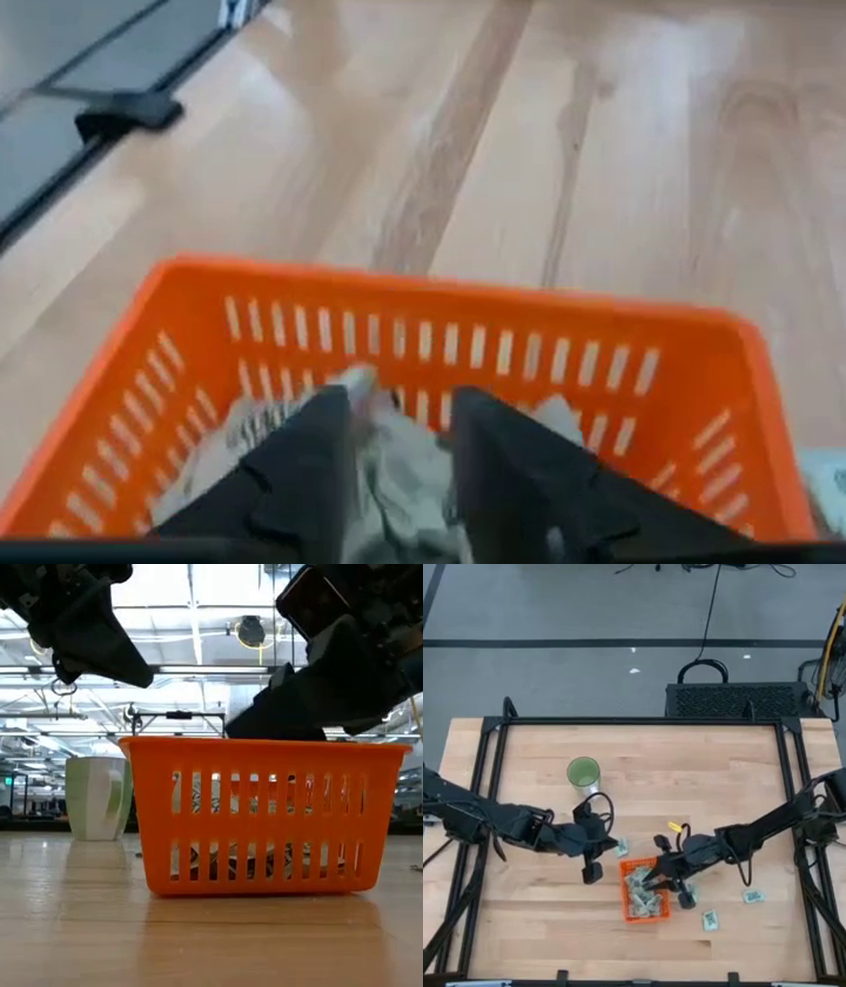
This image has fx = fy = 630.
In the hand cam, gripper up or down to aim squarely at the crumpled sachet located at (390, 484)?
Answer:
To aim directly at the crumpled sachet located at (390, 484), the end effector must shift, in its own camera frame, down.
